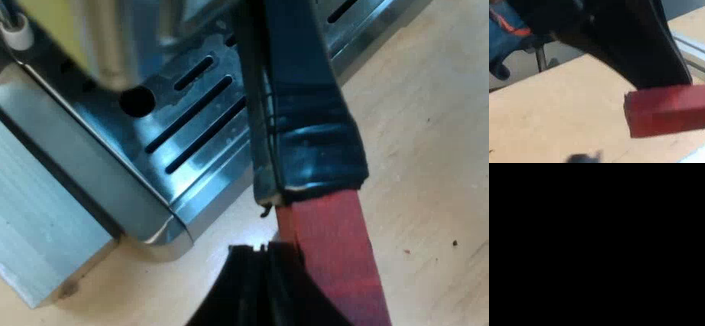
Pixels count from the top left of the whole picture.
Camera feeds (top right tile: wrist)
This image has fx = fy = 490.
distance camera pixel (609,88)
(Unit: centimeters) 61.3 cm
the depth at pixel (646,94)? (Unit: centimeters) 26.1 cm
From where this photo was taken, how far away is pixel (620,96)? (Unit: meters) 0.596 m
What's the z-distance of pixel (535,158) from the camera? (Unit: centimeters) 51.6 cm
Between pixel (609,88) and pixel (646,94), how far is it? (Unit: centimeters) 35.2 cm
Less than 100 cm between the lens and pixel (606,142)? yes
